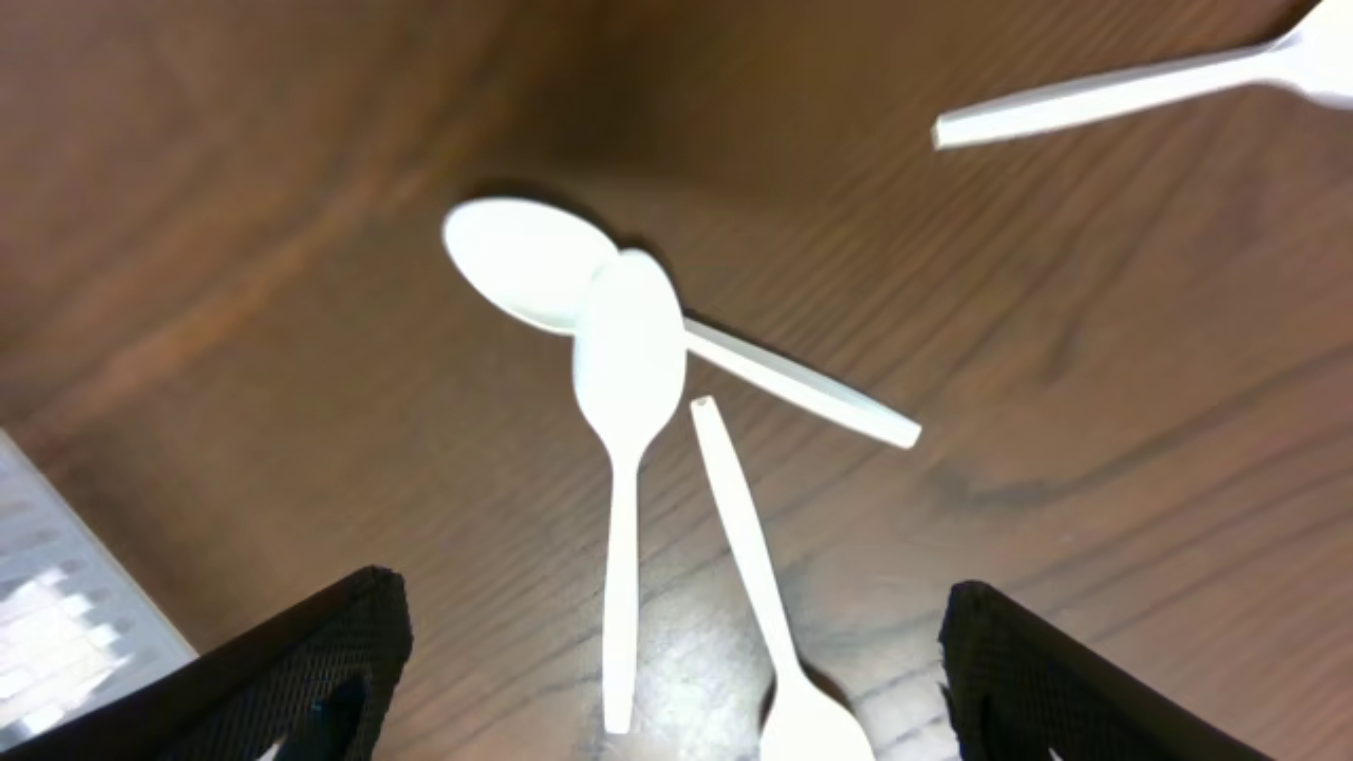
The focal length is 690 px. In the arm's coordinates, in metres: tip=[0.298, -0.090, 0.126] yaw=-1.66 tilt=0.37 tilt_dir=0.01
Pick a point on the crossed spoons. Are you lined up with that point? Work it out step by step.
Crossed spoons: pixel (624, 402)
Spot straight below the gripper: (688, 455)
Gap right in the picture ~ -0.022 m
Gap up in the picture ~ 0.018 m
Picture right, in the arm's axes = (cos(yaw), sin(yaw)) = (cos(-1.66), sin(-1.66)) = (-0.089, -0.996)
Picture up, in the arm's axes = (-sin(yaw), cos(yaw)) = (0.996, -0.089)
Move = gap right * picture right + gap up * picture up = -0.022 * (-0.089, -0.996) + 0.018 * (0.996, -0.089) = (0.020, 0.020) m
Goal = tip + move = (0.298, -0.090) + (0.020, 0.020) = (0.318, -0.070) m
Length of the move = sqrt(0.020**2 + 0.020**2) = 0.028 m
Lined up (within 0.02 m)? 0.028 >= 0.02, so no
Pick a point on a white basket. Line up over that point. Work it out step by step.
White basket: pixel (53, 571)
Spot straight below the gripper: (688, 455)
Gap right in the picture ~ -0.226 m
Gap up in the picture ~ -0.044 m
Picture right, in the arm's axes = (cos(yaw), sin(yaw)) = (cos(-1.66), sin(-1.66)) = (-0.089, -0.996)
Picture up, in the arm's axes = (-sin(yaw), cos(yaw)) = (0.996, -0.089)
Move = gap right * picture right + gap up * picture up = -0.226 * (-0.089, -0.996) + (-0.044) * (0.996, -0.089) = (-0.024, 0.229) m
Goal = tip + move = (0.298, -0.090) + (-0.024, 0.229) = (0.274, 0.139) m
Length of the move = sqrt((-0.024)**2 + 0.229**2) = 0.230 m
Lined up before moving (within 0.02 m)? 0.230 >= 0.02, so no
